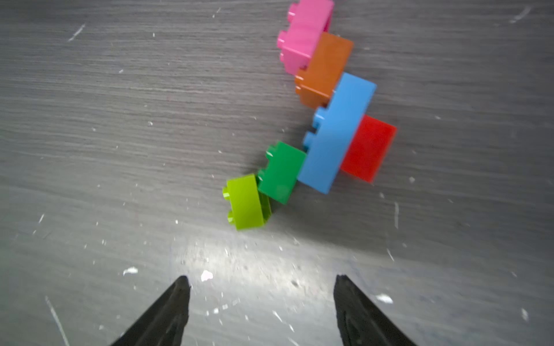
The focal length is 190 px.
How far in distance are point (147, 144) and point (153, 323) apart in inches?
5.65

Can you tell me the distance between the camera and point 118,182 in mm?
177

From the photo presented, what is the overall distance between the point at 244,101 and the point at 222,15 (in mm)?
66

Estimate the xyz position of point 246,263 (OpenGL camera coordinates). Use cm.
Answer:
(-1.7, -6.6, -15.5)

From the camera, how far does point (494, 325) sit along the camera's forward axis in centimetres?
12.2

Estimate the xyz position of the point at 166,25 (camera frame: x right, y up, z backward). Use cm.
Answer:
(-8.5, 11.7, -16.3)

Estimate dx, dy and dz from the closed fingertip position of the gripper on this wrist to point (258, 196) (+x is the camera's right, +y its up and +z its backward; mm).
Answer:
(-6, 38, -27)

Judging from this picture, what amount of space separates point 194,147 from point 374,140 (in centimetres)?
13.1

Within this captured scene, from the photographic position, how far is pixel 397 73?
12.9 cm

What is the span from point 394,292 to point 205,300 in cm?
14.5

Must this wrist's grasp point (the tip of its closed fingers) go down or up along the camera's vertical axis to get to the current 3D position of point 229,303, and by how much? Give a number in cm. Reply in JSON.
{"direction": "down", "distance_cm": 4.8}

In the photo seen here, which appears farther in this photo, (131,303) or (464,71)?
(131,303)

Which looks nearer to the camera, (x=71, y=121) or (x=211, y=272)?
(x=211, y=272)

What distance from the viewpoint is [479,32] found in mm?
119

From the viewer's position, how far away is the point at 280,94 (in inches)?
5.72

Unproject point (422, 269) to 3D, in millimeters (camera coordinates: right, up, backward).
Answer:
(104, -59, -129)

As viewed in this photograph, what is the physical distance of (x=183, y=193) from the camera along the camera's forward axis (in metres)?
0.16

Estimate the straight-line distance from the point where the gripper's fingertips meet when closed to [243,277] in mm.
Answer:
69

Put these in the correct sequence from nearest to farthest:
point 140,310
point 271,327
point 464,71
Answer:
point 464,71
point 271,327
point 140,310

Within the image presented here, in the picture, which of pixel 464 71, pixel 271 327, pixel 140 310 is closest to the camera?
pixel 464 71

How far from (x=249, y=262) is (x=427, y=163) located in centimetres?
14.2

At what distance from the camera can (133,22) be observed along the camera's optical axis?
0.557ft

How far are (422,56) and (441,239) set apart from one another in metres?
0.11

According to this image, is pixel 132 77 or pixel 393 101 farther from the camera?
pixel 132 77

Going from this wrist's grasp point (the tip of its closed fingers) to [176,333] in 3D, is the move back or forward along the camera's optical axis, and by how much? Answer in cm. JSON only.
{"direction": "back", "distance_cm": 1.7}

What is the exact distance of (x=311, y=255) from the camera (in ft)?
0.47

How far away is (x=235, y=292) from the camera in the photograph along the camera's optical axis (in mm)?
157
